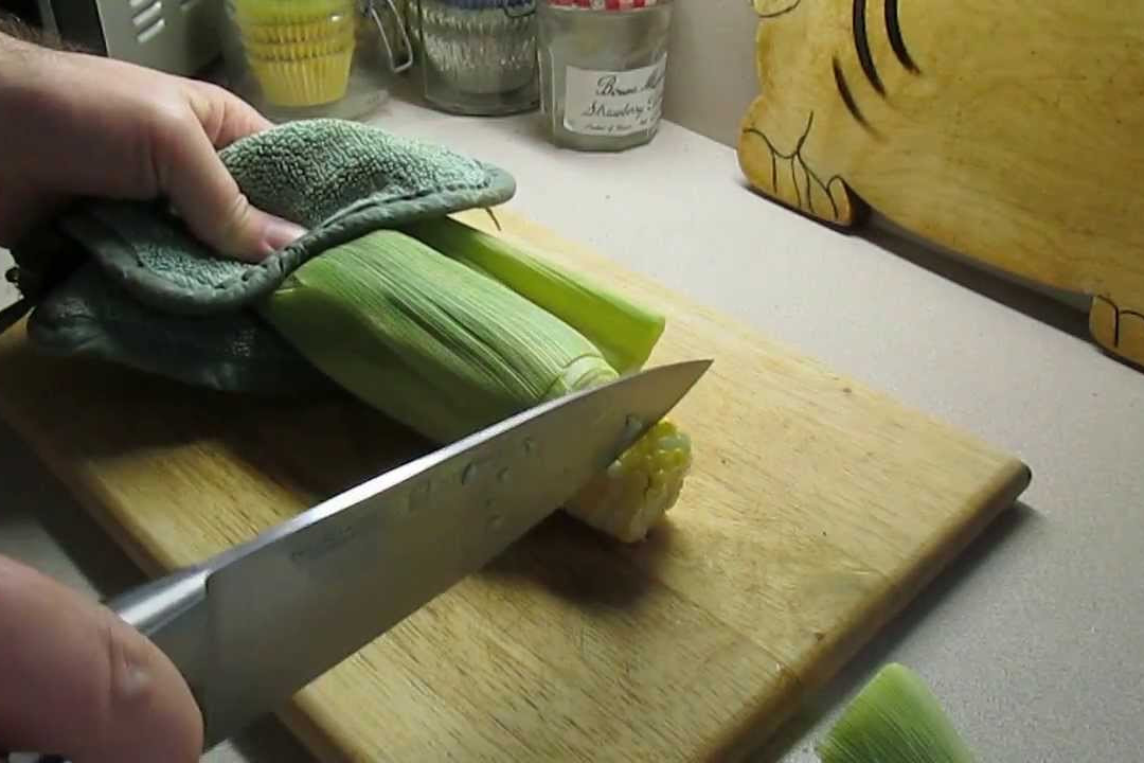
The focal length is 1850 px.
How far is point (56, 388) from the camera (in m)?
0.746
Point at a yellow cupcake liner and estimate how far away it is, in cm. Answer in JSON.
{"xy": [302, 48], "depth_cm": 98.8}
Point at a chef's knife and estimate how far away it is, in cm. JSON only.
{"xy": [380, 551], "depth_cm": 59.1}
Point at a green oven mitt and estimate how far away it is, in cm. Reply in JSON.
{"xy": [210, 295], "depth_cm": 70.7}
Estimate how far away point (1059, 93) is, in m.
0.785
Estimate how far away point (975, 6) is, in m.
0.805
